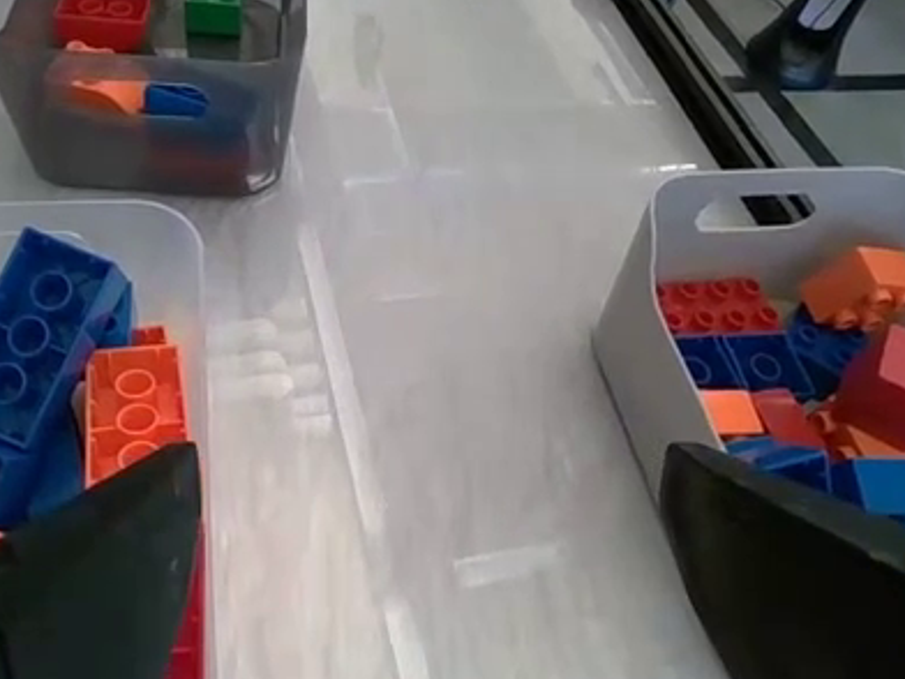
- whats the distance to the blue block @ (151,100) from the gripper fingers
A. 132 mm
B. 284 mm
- B.
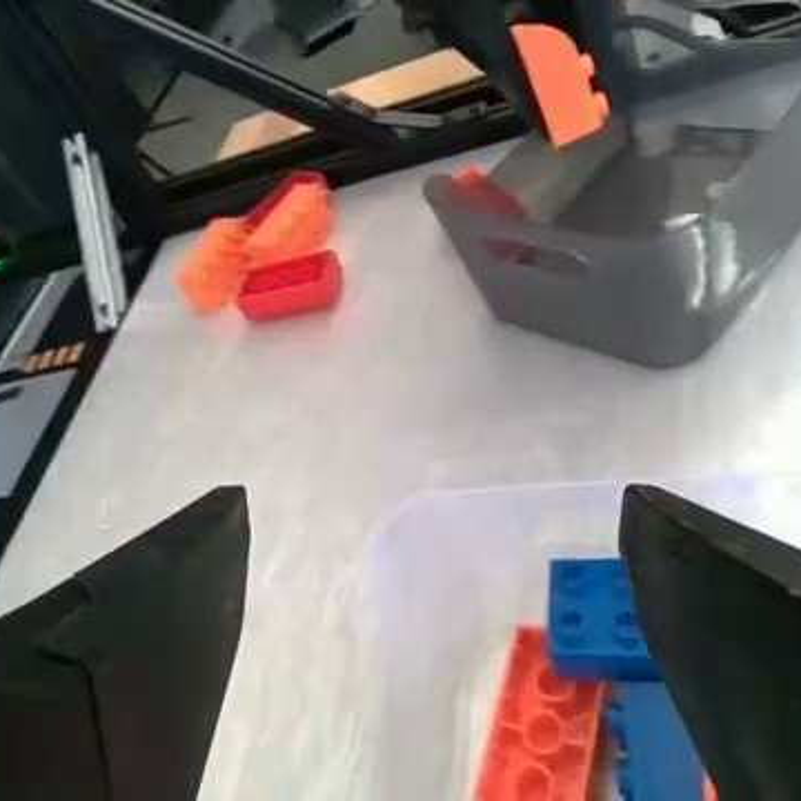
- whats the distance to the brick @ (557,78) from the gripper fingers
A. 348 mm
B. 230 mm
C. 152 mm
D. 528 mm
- B.
